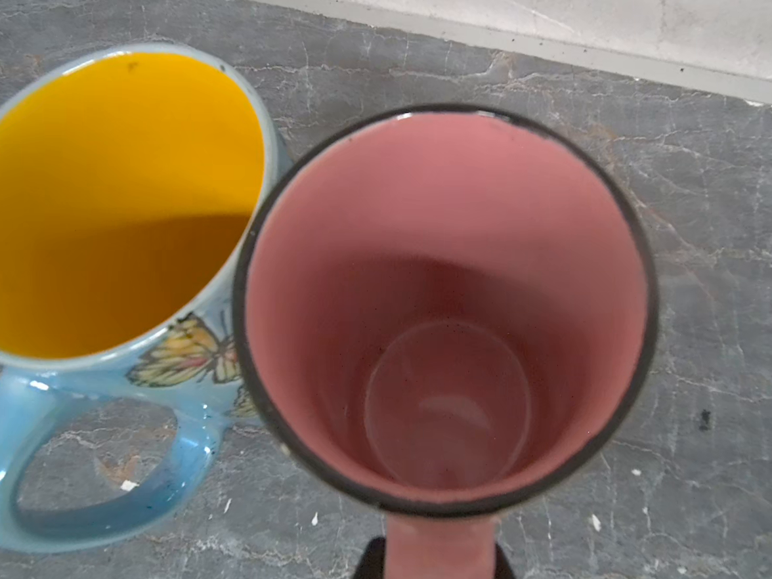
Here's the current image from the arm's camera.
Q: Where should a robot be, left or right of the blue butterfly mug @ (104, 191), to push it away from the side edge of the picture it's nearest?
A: left
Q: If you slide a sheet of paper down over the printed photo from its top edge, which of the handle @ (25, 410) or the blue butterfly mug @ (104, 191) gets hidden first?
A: the blue butterfly mug
